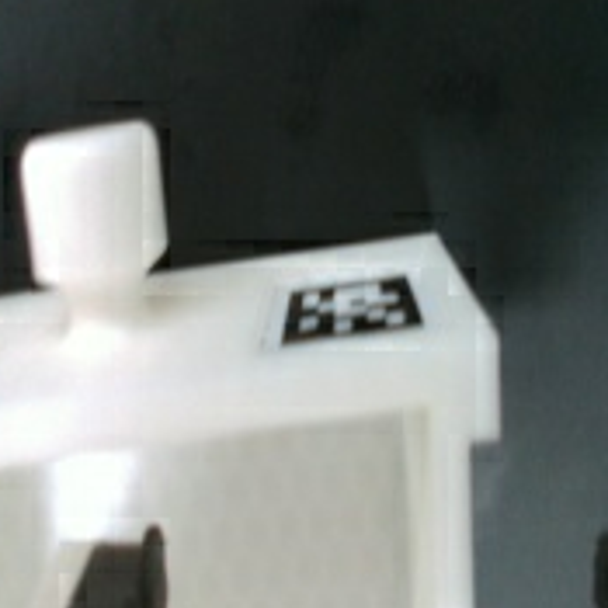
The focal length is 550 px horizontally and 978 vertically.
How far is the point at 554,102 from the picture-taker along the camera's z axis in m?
0.103

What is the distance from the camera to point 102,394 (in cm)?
7.3

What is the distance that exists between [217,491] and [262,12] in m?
0.056

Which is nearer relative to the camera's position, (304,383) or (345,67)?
(304,383)

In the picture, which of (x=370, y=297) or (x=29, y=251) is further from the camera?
(x=29, y=251)

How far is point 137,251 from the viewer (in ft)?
0.276

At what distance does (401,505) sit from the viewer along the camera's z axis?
116 millimetres

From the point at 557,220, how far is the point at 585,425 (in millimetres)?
26

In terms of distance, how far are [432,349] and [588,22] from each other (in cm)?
6.0

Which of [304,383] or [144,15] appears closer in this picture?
[304,383]

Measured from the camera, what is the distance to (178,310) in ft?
0.309

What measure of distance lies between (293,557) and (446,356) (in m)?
0.062

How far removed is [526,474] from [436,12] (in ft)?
0.191

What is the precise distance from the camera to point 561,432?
11.4 cm

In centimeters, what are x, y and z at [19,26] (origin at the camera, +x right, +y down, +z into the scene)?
(-5.3, -2.9, 10.7)

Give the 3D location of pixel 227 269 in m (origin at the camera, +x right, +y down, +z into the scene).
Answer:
(-0.015, -0.004, 0.111)

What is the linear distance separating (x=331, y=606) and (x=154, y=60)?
7.3cm

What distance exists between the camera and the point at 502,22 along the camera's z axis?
0.332ft

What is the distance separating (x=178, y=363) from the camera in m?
0.077

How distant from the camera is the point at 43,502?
0.120 meters

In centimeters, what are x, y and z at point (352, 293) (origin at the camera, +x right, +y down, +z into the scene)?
(0.8, -0.1, 8.8)
